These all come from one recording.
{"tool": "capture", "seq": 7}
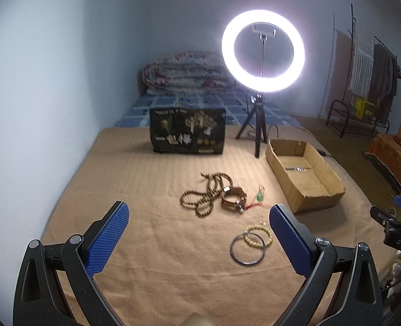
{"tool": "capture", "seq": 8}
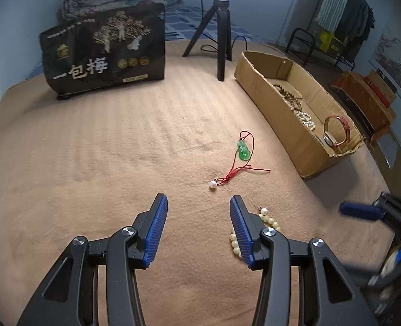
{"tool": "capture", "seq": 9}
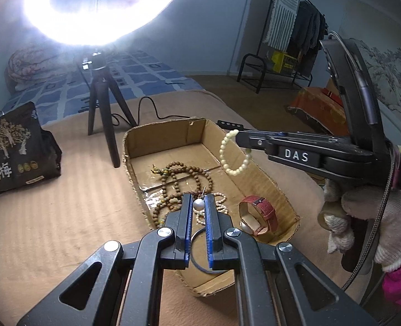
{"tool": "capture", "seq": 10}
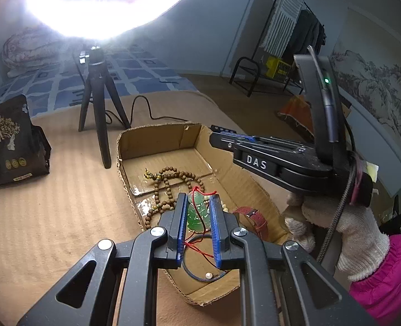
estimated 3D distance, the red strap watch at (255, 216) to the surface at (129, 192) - 166 mm
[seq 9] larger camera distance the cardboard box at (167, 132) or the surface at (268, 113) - the surface at (268, 113)
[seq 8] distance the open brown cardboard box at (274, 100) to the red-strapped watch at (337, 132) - 181 mm
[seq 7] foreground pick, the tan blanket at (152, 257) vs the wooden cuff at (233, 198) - the tan blanket
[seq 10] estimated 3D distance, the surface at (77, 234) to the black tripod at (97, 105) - 196 mm
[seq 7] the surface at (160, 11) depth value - 1068 mm
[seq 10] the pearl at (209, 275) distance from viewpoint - 186 mm
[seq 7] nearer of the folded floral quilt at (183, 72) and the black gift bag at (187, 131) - the black gift bag
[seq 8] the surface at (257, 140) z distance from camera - 241 mm
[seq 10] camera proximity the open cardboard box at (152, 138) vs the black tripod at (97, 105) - the black tripod
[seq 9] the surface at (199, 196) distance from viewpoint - 262 mm
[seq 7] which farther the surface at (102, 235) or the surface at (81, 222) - the surface at (81, 222)
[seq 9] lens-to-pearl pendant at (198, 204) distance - 145 mm
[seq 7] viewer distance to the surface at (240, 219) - 355 mm
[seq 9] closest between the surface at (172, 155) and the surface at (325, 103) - the surface at (172, 155)
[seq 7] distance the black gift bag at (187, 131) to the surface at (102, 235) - 467 mm
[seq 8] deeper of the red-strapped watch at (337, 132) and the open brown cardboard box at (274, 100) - the red-strapped watch
